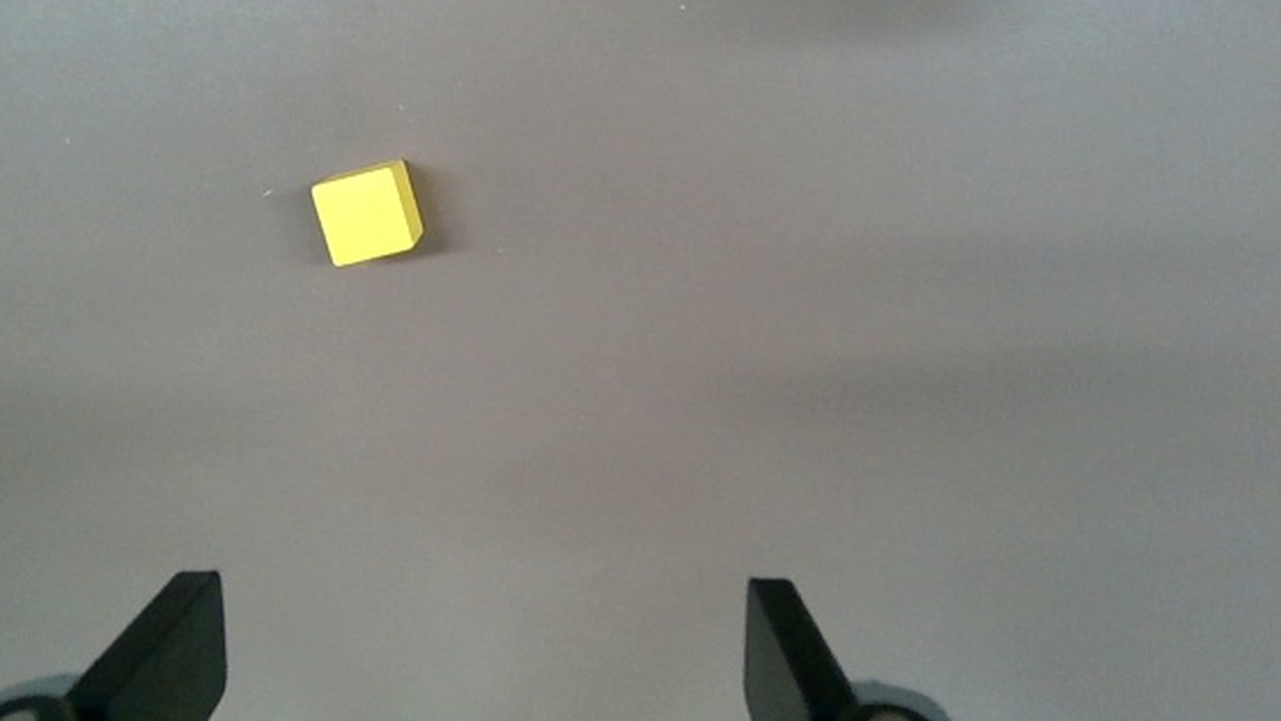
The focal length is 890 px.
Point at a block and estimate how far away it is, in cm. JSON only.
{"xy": [368, 214], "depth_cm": 51.5}
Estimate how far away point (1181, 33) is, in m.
0.530
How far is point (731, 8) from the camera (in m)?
0.532
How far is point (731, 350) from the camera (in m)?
0.583
